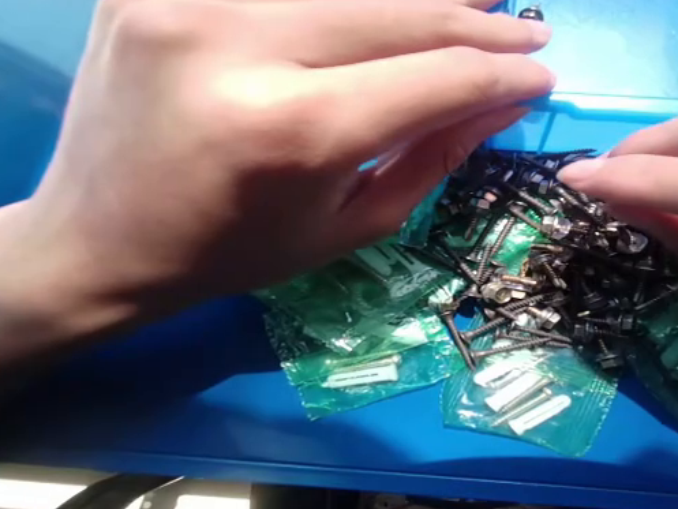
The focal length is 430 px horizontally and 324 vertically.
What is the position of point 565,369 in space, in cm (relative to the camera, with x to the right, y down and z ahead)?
(8.1, 5.6, 14.0)

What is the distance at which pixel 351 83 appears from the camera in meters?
0.078

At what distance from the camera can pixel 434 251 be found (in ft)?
0.498

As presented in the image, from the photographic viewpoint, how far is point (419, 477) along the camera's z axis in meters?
0.154

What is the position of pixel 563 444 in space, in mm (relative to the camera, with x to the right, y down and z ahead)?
(78, 90, 136)

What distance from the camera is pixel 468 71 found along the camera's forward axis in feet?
0.278

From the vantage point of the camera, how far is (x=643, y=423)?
12.9 cm

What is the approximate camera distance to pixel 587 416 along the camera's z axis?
13.5cm

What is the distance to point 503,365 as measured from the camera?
146 millimetres

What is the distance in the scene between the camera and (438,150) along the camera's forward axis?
114 mm

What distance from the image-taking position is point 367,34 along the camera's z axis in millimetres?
87
